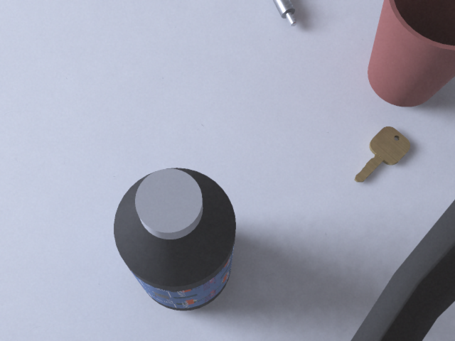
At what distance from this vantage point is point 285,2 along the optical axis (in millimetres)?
471

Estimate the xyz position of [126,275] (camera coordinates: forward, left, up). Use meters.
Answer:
(0.410, 0.067, -0.071)

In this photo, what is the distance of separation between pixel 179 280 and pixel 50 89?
0.718ft

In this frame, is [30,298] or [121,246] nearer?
[121,246]

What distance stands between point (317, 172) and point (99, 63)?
0.600ft

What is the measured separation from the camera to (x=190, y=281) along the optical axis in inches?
12.02

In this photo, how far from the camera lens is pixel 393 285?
15.6 cm

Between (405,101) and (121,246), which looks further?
(405,101)

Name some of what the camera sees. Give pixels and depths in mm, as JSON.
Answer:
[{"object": "plug", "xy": [286, 11], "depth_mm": 469}]

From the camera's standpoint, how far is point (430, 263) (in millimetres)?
155

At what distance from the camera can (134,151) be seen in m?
0.440

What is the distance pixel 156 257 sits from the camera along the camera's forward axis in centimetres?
29.4

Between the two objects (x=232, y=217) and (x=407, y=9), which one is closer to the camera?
(x=232, y=217)

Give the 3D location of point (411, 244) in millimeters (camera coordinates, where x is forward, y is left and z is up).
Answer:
(421, -126, -51)

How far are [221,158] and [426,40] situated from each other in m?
0.160

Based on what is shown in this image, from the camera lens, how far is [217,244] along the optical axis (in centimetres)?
30.3

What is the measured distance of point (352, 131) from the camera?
0.449m

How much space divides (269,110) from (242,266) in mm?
118
